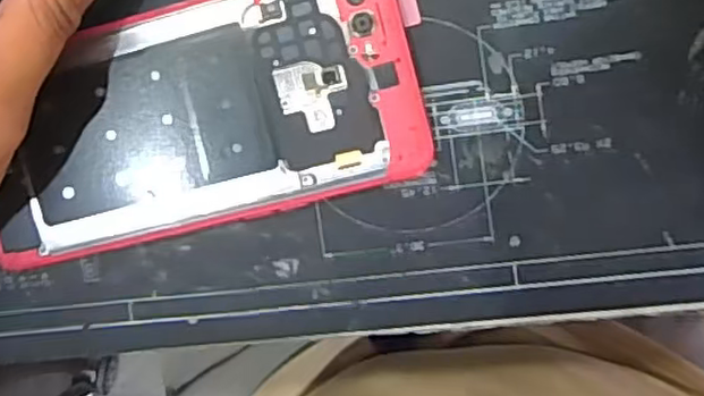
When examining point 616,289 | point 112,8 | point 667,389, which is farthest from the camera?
point 667,389

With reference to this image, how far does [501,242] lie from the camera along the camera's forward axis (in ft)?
0.830

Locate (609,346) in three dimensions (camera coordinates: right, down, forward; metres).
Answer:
(0.143, 0.083, 0.472)

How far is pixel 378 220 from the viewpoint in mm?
252

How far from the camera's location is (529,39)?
0.244 m

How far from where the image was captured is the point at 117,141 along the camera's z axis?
240mm

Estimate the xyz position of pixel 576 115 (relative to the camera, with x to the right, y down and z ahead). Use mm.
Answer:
(69, -28, 248)

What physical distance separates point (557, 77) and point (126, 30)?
0.140 m

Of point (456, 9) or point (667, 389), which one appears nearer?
point (456, 9)

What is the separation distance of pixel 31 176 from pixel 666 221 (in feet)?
0.677

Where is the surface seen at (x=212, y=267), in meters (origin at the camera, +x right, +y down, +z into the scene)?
(-0.049, 0.024, 0.254)

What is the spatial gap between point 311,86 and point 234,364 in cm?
31.0

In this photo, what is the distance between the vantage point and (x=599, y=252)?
0.836 ft

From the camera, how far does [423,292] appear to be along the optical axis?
0.837 feet

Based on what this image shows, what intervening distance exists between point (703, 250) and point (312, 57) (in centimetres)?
13.6

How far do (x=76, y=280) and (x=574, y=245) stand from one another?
0.167 meters

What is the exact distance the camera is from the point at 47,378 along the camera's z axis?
109.6 centimetres

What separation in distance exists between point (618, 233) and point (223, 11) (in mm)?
144

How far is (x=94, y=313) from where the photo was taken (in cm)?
25.3

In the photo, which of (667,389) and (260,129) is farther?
(667,389)

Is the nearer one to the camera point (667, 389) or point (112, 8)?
point (112, 8)

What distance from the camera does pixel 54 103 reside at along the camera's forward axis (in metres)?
0.234

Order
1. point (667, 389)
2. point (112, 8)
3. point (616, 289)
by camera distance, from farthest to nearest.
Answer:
point (667, 389) → point (616, 289) → point (112, 8)
